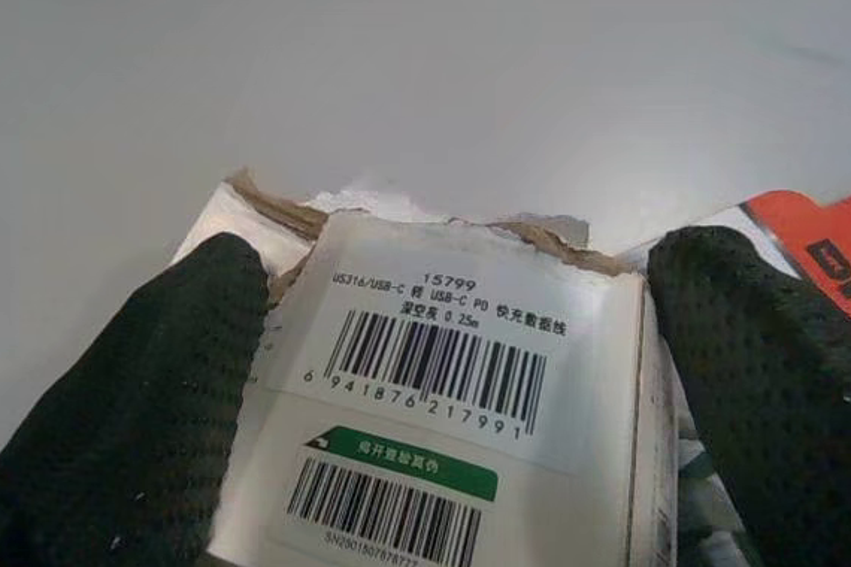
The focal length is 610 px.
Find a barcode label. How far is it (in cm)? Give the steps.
Location: (382, 512)
Edges: (298, 483), (475, 542)
Size in the image = sqrt((475 - 298)^2 + (542 - 483)^2) = 187 px
Real size: about 2.4 cm
Distance from the camera = focal length * real size / size in the image = 610 * 2.4 / 187 = 7.8 cm
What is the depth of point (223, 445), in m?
0.081
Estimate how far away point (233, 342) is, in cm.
8.6
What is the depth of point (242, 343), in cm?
9.0
